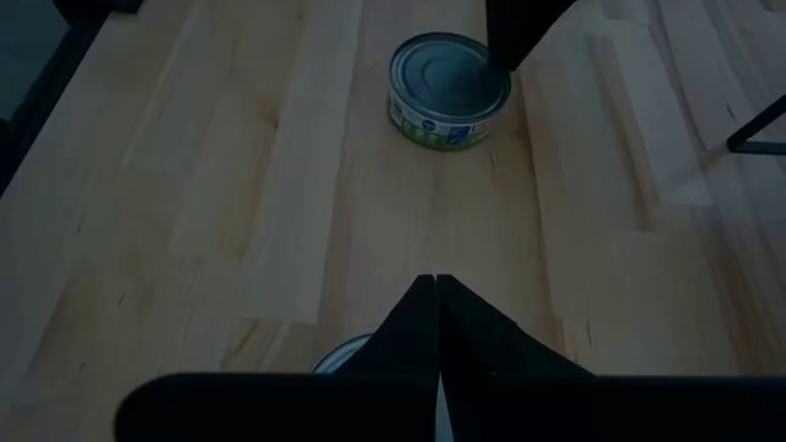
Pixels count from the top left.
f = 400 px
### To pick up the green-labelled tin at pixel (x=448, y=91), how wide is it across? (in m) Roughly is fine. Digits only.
0.08

